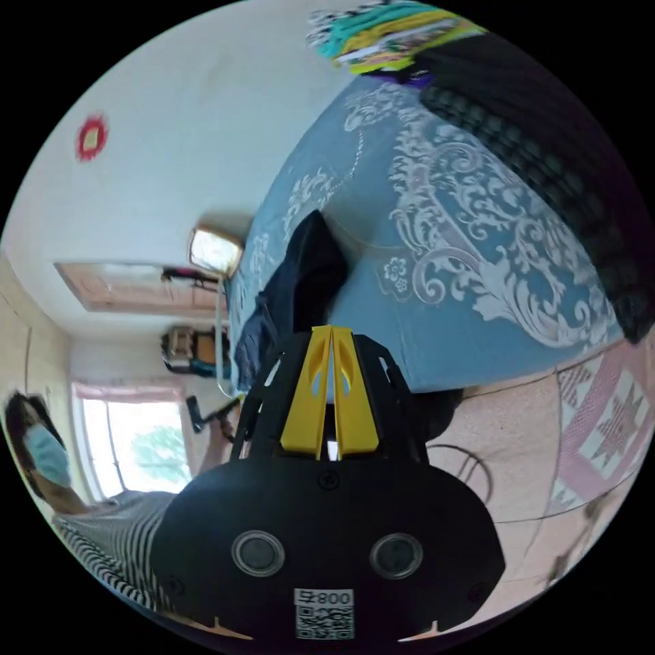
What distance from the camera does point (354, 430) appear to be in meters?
0.064

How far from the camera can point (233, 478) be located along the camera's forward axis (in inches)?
1.67

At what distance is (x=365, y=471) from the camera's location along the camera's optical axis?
0.046 metres

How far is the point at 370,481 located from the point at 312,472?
0.017 m

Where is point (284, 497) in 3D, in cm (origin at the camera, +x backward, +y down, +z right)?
(-3.9, 4.4, -1.2)

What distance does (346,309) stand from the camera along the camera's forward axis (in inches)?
13.99

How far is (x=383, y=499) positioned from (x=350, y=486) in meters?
0.010

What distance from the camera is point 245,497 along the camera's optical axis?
0.038 meters

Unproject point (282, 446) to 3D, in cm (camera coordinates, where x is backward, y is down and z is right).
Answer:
(-5.9, 3.9, -1.6)

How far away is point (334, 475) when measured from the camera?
0.152ft

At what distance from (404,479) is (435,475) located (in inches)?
0.43

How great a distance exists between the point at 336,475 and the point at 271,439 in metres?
0.026

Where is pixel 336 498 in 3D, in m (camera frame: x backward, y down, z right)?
(-0.040, 0.044, 0.002)

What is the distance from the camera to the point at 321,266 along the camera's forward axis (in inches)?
13.52

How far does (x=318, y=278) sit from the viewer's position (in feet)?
1.167

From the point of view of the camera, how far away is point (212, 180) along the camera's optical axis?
24.60 inches

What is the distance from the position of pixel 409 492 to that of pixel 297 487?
0.104ft
